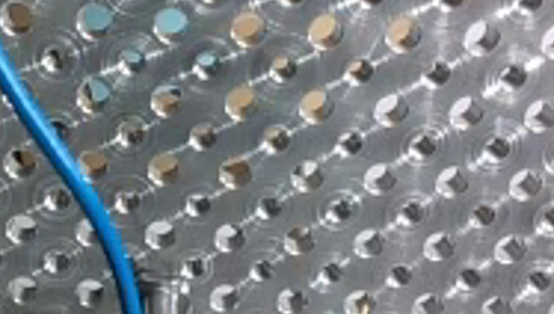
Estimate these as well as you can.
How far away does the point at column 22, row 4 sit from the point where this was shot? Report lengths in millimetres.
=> roughly 228 millimetres
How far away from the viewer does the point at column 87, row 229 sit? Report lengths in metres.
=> roughly 0.252 metres
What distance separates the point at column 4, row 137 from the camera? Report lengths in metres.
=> roughly 0.238 metres
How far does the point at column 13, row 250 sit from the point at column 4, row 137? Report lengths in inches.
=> roughly 1.4 inches
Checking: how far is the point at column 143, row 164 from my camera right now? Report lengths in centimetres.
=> roughly 24.6 centimetres
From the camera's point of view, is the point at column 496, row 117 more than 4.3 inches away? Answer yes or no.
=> yes
